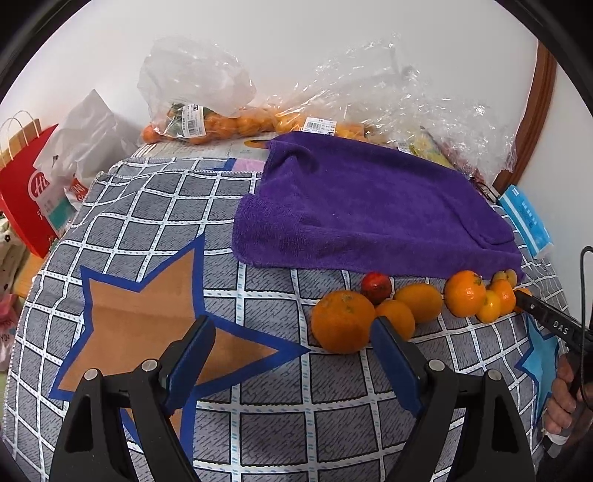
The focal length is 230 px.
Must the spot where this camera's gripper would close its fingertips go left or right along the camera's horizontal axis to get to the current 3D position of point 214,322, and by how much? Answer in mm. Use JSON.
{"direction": "left", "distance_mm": 51}

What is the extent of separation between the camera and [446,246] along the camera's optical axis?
17.3 cm

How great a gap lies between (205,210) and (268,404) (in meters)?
0.18

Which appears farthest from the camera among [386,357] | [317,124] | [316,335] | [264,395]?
[317,124]

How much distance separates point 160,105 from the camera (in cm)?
21.6

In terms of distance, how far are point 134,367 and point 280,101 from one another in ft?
1.41

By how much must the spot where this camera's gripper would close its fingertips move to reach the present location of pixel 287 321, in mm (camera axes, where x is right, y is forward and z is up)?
(-3, 17, -8)

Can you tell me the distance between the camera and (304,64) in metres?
0.31

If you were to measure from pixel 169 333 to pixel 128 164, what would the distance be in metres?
0.27

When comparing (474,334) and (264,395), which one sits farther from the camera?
(474,334)

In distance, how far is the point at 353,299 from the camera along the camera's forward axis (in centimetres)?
13.5

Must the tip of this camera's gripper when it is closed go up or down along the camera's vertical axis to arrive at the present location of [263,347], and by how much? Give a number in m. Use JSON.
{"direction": "down", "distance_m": 0.021}

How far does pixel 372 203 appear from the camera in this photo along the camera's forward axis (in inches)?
9.87

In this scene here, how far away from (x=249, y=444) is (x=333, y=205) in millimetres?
223

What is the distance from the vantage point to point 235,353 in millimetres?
129

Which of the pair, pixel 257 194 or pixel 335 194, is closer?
pixel 257 194

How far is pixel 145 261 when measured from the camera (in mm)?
162

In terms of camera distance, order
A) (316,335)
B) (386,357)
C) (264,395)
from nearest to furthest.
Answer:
1. (386,357)
2. (264,395)
3. (316,335)

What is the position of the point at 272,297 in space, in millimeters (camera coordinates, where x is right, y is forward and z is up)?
(-14, 156, -28)

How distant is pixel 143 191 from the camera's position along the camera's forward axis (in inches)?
8.11

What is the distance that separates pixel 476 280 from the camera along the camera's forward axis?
0.15m

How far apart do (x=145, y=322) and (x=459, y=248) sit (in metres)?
0.27

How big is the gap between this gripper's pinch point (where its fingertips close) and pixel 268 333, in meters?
0.02

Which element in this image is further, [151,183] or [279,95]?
[279,95]

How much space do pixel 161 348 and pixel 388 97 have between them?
1.613ft

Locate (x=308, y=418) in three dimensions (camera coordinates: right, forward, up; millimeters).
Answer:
(9, 107, -92)

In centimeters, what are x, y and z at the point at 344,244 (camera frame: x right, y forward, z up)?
(3.8, 16.4, 0.9)
